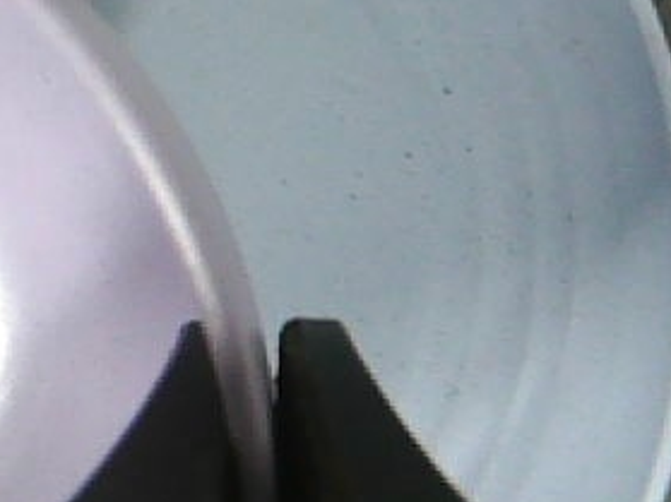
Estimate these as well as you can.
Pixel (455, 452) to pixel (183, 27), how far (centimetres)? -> 8.5 cm
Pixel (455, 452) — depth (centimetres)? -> 20.4 cm
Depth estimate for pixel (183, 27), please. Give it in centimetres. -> 20.1 cm
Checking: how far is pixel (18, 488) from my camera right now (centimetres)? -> 15.4 cm
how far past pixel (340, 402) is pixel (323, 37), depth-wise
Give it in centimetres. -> 9.8 cm
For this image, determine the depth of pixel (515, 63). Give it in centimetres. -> 19.2 cm
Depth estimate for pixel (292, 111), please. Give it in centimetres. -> 19.7 cm
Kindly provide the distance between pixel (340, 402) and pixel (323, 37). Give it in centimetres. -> 10.9 cm
